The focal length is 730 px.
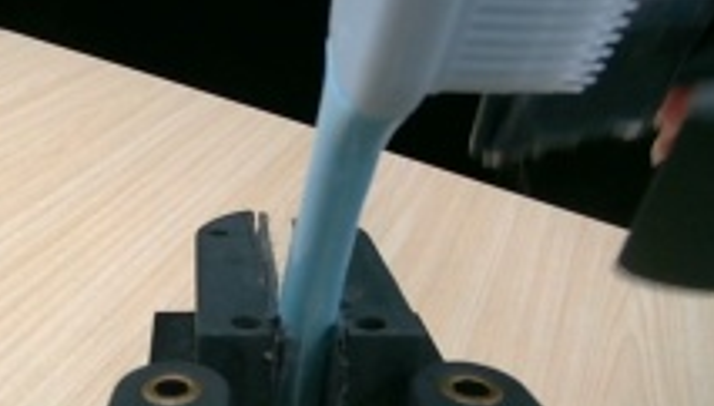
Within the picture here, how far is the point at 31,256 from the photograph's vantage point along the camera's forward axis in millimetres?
352

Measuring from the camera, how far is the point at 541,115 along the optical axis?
0.13 m

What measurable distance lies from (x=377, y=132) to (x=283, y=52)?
0.98 m

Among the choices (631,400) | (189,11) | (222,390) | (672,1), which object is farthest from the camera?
(189,11)

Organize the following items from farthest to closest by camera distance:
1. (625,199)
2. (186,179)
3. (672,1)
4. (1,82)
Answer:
(625,199), (1,82), (186,179), (672,1)

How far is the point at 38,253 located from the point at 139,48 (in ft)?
2.72

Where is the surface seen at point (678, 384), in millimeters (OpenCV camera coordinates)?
(154, 90, 391)

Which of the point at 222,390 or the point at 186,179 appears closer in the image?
the point at 222,390

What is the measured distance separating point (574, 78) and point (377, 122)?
0.02 metres

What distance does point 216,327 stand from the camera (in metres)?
0.08

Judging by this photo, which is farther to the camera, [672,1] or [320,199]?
[672,1]

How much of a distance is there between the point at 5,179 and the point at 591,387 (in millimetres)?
336

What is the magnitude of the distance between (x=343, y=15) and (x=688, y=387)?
37.6cm

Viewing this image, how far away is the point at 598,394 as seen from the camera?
37.0cm

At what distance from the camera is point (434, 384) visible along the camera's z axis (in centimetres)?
7.7

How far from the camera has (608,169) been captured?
90.7cm

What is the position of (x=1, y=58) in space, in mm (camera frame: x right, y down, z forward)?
(-284, -117, 545)

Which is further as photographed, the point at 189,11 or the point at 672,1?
the point at 189,11

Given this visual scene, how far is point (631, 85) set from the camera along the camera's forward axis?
5.64 inches

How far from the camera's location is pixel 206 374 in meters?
0.07

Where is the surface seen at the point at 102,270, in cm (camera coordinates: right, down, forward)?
(-13.1, 3.4, 35.7)

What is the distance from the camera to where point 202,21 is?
1058mm

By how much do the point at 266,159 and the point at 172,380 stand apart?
431mm
